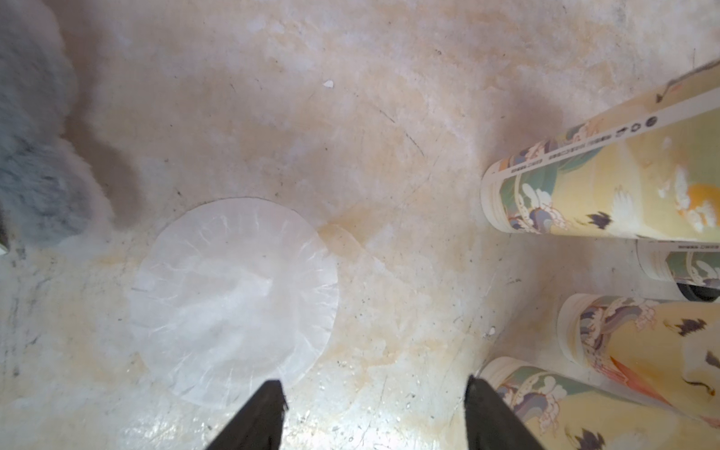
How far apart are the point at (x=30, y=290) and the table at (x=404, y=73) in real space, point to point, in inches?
10.2
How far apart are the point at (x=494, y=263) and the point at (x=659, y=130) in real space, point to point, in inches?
5.7
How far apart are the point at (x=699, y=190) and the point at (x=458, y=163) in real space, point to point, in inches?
5.8
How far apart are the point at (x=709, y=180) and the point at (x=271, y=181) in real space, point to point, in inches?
8.4
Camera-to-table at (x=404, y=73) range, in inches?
9.3
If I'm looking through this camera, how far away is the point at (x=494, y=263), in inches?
10.0
